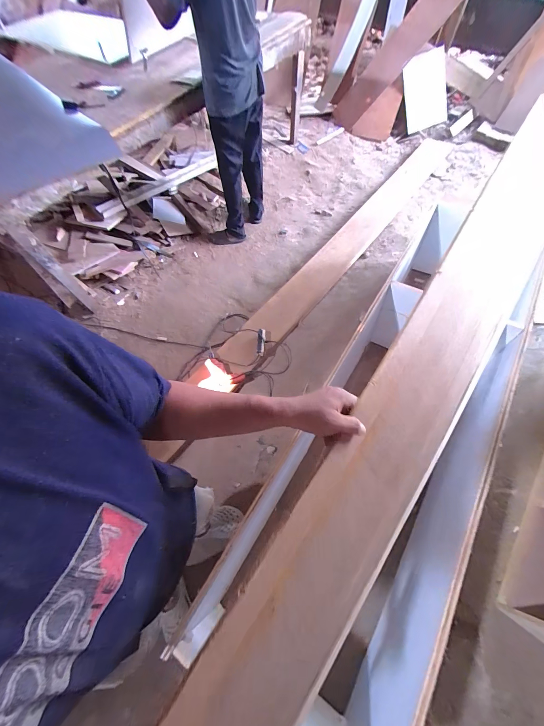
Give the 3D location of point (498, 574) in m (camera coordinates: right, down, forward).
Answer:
(0.948, 0.886, 1.209)

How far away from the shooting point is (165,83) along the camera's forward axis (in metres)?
1.896

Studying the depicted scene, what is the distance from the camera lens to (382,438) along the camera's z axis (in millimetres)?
564

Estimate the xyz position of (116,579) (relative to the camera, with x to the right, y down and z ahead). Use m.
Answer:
(-0.164, 0.228, 0.304)

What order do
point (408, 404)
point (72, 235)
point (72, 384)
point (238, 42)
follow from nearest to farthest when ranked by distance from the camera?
point (72, 384) < point (408, 404) < point (238, 42) < point (72, 235)

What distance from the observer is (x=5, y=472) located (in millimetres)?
201

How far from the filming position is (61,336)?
239mm

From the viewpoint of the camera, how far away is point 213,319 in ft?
6.605

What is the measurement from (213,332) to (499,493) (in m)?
1.769

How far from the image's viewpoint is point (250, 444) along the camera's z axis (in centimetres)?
153.7

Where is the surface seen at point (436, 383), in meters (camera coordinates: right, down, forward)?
(0.410, 0.050, 0.720)

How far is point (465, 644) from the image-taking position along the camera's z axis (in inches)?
43.95

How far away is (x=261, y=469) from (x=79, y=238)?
2192 millimetres

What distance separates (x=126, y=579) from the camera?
0.325 meters

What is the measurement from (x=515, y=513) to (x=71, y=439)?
68.26 inches

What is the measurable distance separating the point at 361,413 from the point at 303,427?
111mm

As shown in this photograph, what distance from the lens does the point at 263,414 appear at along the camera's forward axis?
0.451 m

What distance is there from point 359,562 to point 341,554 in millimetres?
100

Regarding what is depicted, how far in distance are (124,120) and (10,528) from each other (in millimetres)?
2248

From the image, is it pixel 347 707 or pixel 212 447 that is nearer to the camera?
pixel 347 707

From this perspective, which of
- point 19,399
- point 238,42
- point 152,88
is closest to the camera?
point 19,399

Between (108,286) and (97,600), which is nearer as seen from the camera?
(97,600)
